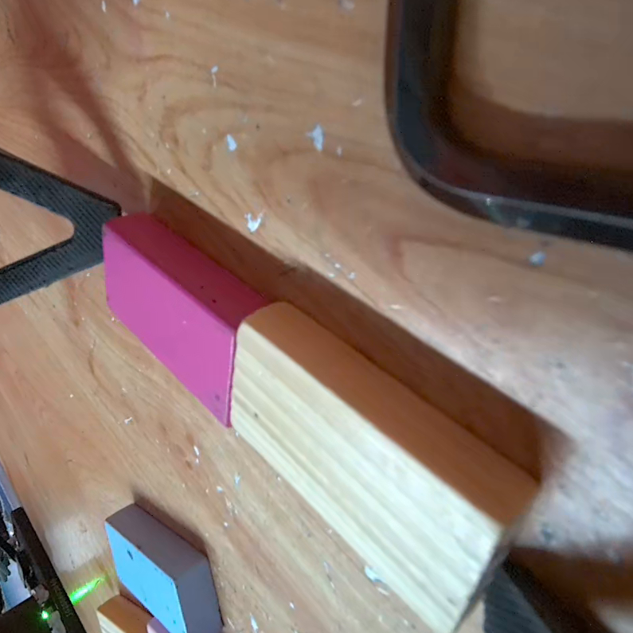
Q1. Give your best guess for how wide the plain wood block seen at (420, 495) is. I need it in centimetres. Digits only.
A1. 3.0

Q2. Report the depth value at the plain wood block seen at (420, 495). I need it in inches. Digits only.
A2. 3.4

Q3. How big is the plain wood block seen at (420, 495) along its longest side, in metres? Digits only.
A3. 0.057

